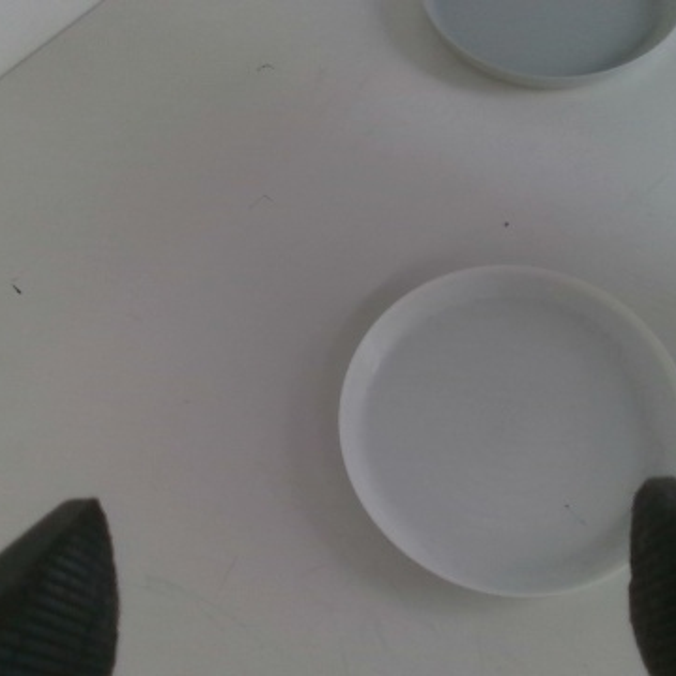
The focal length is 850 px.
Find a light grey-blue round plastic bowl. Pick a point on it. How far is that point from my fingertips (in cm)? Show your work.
Where the fingertips would meet: pixel (387, 546), depth ≈ 11.9 cm
Light grey-blue round plastic bowl: pixel (545, 44), depth ≈ 60.0 cm
Forward = object depth - fingertip depth = 60.0 - 11.9 = 48.1 cm
Right of the fingertips ≈ 12.6 cm
Down from the fingertips ≈ -23.9 cm
Straight-line distance = √(forward² + right² + down²) = √(48.1² + 12.6² + (-23.9)²) = 55.2 cm
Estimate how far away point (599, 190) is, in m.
0.543
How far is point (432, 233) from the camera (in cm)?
54.0
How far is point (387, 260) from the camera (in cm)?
53.3
